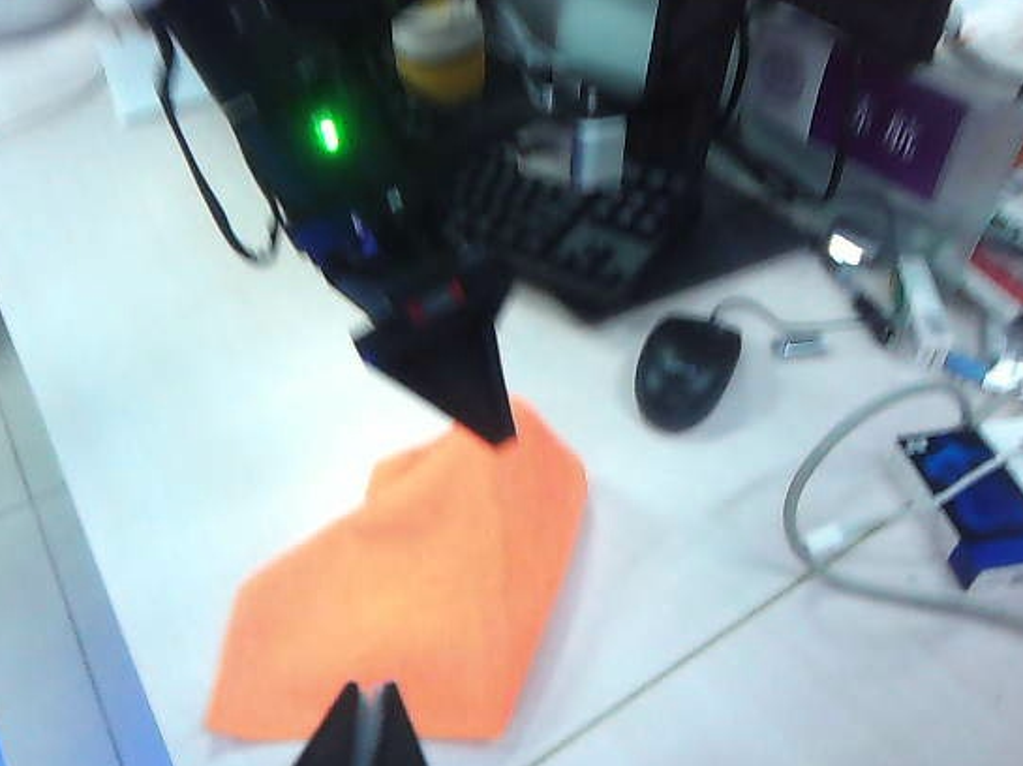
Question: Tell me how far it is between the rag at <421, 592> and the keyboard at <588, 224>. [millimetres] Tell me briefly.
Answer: About 316 millimeters apart.

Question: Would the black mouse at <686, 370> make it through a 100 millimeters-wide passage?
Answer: Yes.

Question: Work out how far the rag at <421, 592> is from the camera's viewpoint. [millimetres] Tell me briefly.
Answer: Estimated at 491 millimeters.

